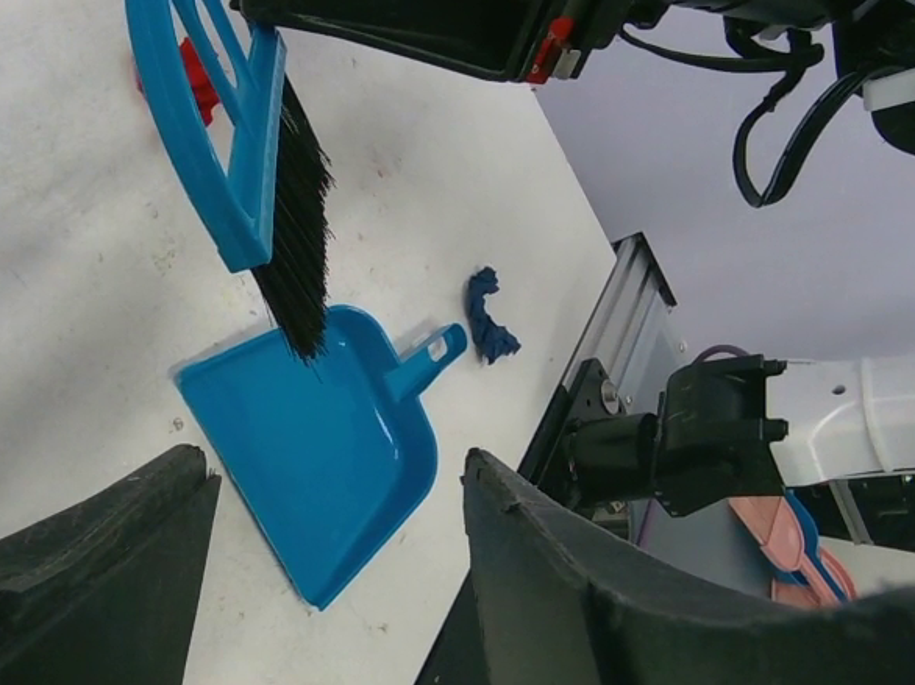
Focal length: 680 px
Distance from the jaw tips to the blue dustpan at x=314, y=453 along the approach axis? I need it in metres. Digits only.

0.109

